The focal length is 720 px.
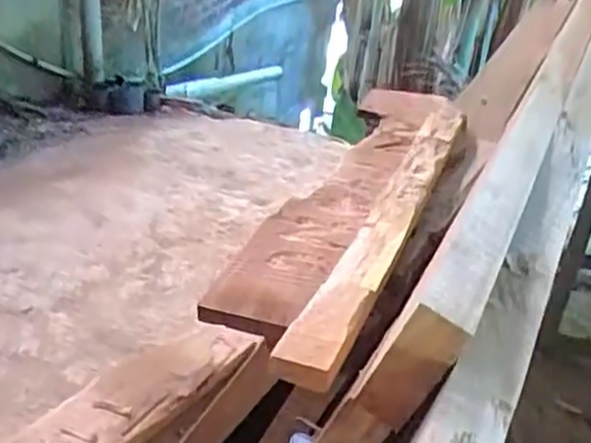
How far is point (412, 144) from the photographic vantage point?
0.862 meters

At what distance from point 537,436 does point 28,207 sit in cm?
134.5

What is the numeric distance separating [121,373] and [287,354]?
1.011 metres

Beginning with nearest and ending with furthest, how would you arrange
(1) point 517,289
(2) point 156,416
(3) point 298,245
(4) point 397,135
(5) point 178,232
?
1. (1) point 517,289
2. (3) point 298,245
3. (4) point 397,135
4. (2) point 156,416
5. (5) point 178,232

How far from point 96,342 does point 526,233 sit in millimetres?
1160

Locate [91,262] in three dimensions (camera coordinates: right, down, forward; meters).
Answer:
(-0.495, 0.099, 1.734)

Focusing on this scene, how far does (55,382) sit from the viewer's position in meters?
1.387

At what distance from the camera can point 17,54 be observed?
100.69 inches

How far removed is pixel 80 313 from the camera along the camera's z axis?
1.609 meters

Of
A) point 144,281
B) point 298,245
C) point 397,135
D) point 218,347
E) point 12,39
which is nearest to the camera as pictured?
point 298,245

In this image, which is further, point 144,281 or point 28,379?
point 144,281

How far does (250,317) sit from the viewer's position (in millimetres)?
564

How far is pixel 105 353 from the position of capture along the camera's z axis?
4.840 feet

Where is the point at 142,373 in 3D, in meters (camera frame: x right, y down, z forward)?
(-0.300, 0.299, 1.408)

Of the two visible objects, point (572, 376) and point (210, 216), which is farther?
point (210, 216)

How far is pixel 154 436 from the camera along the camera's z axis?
128.9 centimetres

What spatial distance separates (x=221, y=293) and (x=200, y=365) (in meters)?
0.867

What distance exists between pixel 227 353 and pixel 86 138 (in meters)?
1.261

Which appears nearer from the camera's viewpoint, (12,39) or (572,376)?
(572,376)

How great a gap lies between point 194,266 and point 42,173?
671 millimetres

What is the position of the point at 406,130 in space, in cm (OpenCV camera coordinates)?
(13.6, -11.1, 89.7)

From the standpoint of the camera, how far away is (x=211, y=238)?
1892 mm

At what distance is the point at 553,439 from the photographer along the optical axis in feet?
4.667
